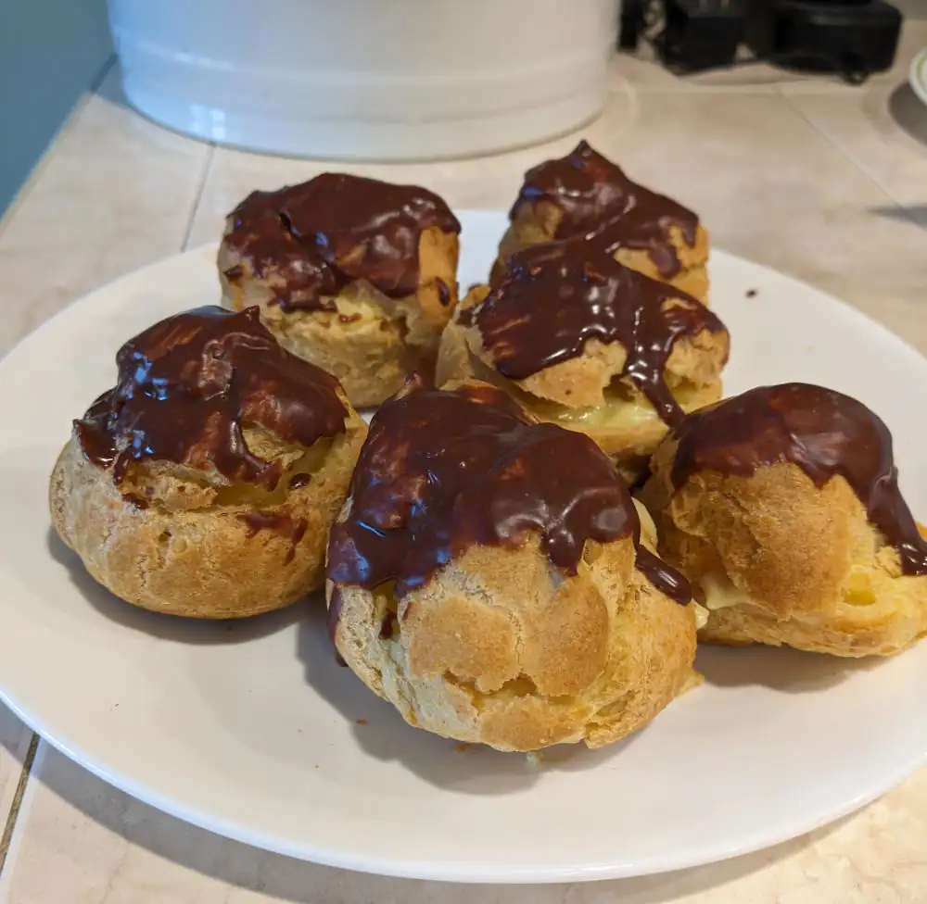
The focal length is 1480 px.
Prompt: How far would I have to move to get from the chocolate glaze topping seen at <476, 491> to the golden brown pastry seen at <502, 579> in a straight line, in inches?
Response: The distance is about 0.7 in.

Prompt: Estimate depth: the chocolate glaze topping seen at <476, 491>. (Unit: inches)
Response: It's about 11.5 in away.

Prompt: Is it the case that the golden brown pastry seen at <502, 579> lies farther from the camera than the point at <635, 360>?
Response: Nope.

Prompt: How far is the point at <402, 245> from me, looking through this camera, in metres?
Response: About 0.398 m.

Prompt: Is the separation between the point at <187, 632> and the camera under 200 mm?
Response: Nope.

